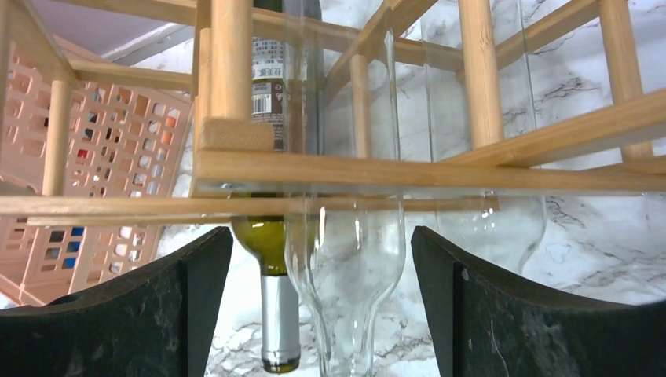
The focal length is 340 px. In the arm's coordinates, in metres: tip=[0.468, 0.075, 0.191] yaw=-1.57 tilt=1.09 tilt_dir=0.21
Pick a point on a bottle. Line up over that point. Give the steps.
Bottle: at (257, 229)
Going straight down, the gripper lands at: (326, 234)
Error right in the image: about -0.080 m
Error up in the image: about 0.008 m
Image right, in the arm's axes = (cos(yaw), sin(yaw)) = (cos(-1.57), sin(-1.57)) = (0.001, -1.000)
Image up, in the arm's axes = (-sin(yaw), cos(yaw)) = (1.000, 0.001)
Move = error right * image right + error up * image up = -0.080 * (0.001, -1.000) + 0.008 * (1.000, 0.001) = (0.008, 0.080) m
Goal = tip + move = (0.468, 0.075) + (0.008, 0.080) = (0.476, 0.155) m
Length of the move = sqrt(0.008^2 + 0.080^2) = 0.080 m
Lined up before moving (within 0.02 m)? 0.080 >= 0.02, so no
